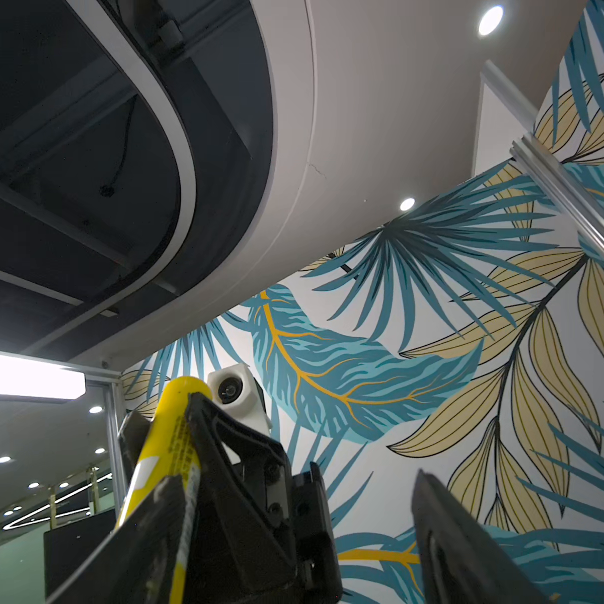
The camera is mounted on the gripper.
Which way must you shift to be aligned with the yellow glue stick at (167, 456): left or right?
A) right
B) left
B
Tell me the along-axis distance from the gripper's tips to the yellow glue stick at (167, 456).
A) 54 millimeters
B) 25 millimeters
B
